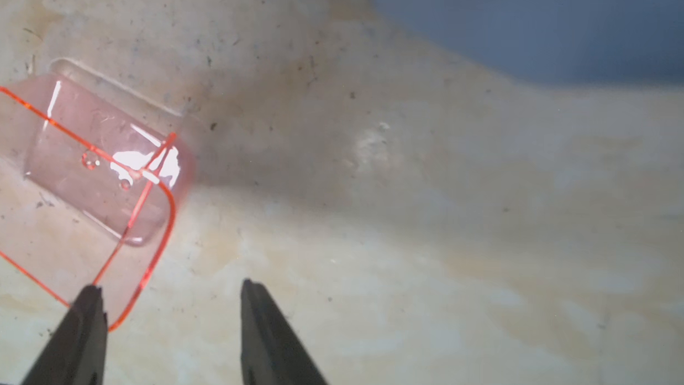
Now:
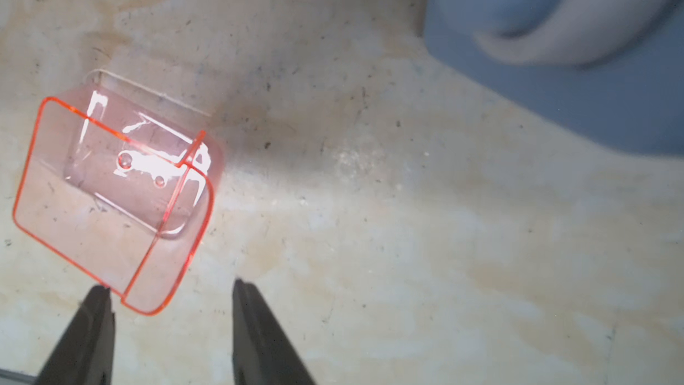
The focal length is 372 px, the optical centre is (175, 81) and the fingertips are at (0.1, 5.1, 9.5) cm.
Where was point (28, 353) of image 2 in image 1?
out of view
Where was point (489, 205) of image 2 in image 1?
[459, 183]
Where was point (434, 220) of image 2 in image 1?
[399, 202]
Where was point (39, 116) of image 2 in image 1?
out of view
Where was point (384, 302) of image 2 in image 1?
[351, 294]
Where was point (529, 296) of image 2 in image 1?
[509, 284]
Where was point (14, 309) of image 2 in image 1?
out of view
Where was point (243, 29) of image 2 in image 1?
out of view
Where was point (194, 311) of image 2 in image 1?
[152, 310]
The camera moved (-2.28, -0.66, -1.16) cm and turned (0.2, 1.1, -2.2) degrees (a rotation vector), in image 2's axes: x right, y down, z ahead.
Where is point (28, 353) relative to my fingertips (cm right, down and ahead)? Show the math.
Same point in image 1: out of view, so can't triangulate
Estimated depth ~ 18.5 cm
Right of the camera ~ -7.3 cm
Down from the camera ~ 12.6 cm
Offset = (right, down, depth) - fingertips = (-7.3, 12.6, 18.5) - (0.1, 5.1, 9.5) = (-7.4, 7.5, 9.0) cm
Between the fingers? no
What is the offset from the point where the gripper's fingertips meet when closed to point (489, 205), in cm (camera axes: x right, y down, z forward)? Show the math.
Same point in image 1: (459, 183)
Lens distortion: small
Corrected for the turn = (459, 183) rotated by (-0.2, -1.1, 2.2) degrees = (444, 193)
Disparity in x = 444 - 489 = -45 px
Pixels from centre = 444 - 175 = 269 px
Depth = (focal length * move right - pixels from centre * move ahead) / disparity = (372 * (-2.28) - 269 * (-1.16)) / (-45) = (-848.16 - (-312.04)) / (-45) = -536.12 / (-45) = 11.9 cm
Right of the camera ~ 10.1 cm
Down from the camera ~ 3.7 cm
Offset = (right, down, depth) - fingertips = (10.1, 3.7, 11.9) - (0.1, 5.1, 9.5) = (10.0, -1.4, 2.4) cm
Between the fingers? no
